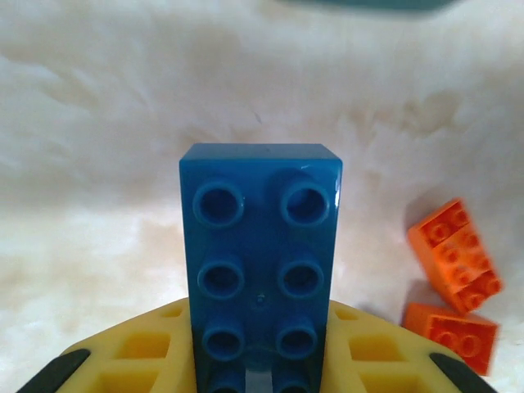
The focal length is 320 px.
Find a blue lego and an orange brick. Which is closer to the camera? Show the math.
Blue lego: at (260, 202), depth ≈ 6.6 cm
Orange brick: at (446, 245), depth ≈ 18.3 cm
Comparison: 6.6 < 18.3
Answer: blue lego
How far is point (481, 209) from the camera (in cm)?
20.8
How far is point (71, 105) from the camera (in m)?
0.161
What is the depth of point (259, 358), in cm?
7.7
